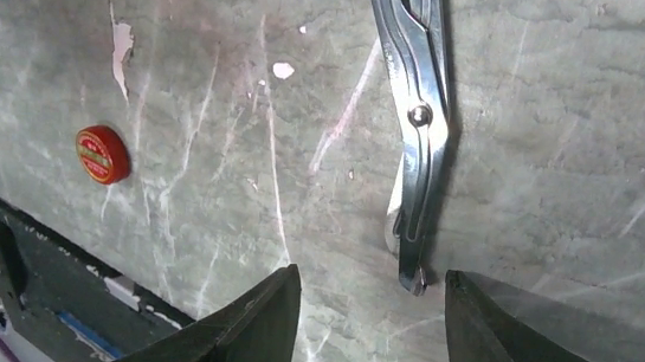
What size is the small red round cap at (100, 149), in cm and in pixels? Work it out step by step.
Actual span ~ 2.5 cm
Endpoints: (89, 126), (116, 181)
Span in pixels = sqrt((116 - 89)**2 + (181 - 126)**2) = 61 px
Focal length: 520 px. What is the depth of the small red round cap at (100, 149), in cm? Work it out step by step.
Depth = focal length * actual span / span in pixels = 520 * 2.5 / 61 = 21.3 cm
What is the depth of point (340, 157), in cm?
15.8
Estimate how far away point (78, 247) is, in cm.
29.8
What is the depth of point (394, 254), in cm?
16.1
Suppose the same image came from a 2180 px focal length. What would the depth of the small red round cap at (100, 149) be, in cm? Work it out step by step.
Depth = focal length * actual span / span in pixels = 2180 * 2.5 / 61 = 89.3 cm
